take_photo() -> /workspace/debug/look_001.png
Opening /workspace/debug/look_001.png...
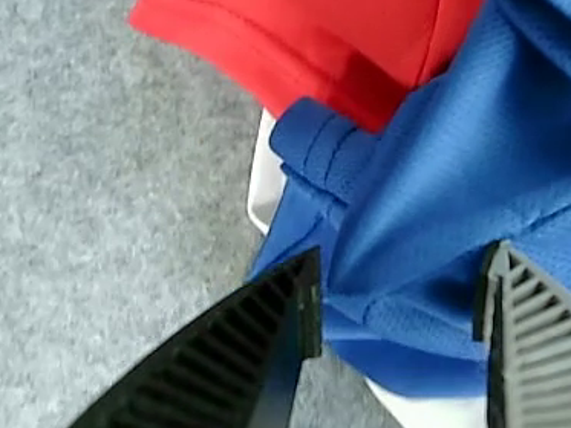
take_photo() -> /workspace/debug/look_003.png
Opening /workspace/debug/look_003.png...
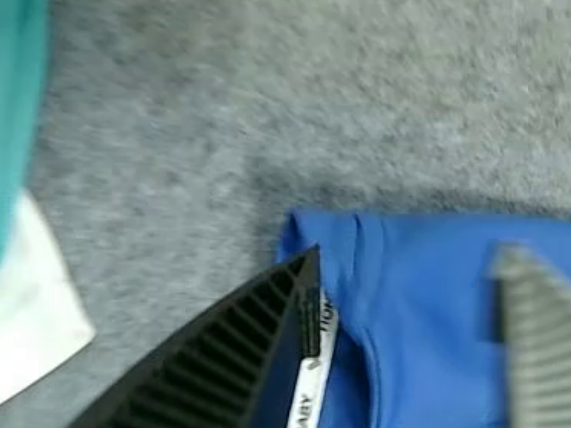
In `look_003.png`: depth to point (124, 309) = 20.7 centimetres
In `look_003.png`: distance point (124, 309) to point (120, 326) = 0.5 centimetres
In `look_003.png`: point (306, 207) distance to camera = 20.8 centimetres
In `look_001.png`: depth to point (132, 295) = 22.1 centimetres
